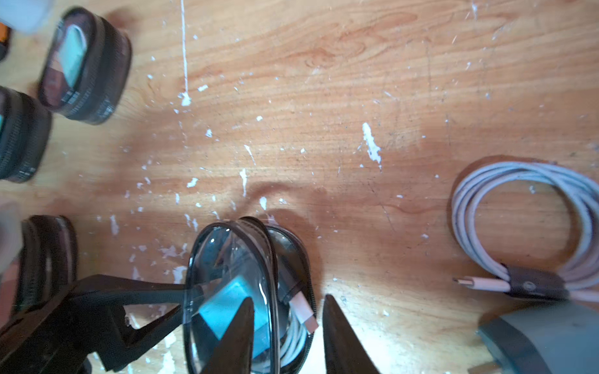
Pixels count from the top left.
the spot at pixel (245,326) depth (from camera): 8cm
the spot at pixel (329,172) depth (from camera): 16cm
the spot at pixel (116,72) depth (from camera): 22cm
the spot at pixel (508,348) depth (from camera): 11cm
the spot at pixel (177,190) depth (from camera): 20cm
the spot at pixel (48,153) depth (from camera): 25cm
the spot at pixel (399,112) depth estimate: 15cm
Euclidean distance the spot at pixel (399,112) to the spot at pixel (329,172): 6cm
